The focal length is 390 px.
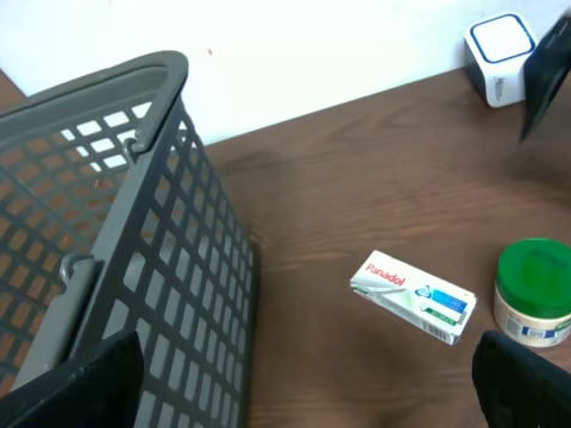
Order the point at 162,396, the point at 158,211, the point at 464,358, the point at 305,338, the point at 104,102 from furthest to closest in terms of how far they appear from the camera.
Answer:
the point at 305,338
the point at 104,102
the point at 464,358
the point at 158,211
the point at 162,396

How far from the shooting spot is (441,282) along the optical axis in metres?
0.386

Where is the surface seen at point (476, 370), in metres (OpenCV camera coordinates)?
(0.047, 0.039, 0.092)

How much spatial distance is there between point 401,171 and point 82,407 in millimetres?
521

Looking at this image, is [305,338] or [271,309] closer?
[305,338]

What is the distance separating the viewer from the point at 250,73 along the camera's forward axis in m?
0.679

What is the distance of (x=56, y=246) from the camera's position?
48.0cm

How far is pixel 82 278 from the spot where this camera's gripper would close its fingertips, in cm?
14.2

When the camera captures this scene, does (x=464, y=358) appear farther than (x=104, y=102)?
No

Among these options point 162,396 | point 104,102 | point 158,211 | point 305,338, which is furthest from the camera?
point 305,338

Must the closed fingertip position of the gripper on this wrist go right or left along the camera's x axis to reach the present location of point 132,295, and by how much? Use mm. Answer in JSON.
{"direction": "left", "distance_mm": 95}

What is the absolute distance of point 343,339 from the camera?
413mm

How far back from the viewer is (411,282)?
15.66 inches

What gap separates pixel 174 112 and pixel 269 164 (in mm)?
364

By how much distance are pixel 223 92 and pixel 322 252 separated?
14.88 inches

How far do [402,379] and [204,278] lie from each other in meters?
0.212

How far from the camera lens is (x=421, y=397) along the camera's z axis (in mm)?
348

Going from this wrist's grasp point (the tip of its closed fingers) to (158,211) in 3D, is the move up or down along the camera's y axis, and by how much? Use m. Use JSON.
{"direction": "up", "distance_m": 0.036}

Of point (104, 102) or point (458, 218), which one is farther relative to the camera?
point (458, 218)

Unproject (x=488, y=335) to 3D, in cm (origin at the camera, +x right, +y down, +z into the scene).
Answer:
(4.7, 2.8, 8.6)

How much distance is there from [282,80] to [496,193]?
409mm

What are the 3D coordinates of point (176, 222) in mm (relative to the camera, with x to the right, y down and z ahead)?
(-86, 7, 312)

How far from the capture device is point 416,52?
0.641 metres

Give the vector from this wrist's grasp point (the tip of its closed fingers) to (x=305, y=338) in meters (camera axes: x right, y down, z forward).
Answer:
(0.018, 0.105, 0.335)

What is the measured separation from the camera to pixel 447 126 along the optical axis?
0.570 meters

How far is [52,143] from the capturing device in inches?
16.93

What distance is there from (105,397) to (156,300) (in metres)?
0.197
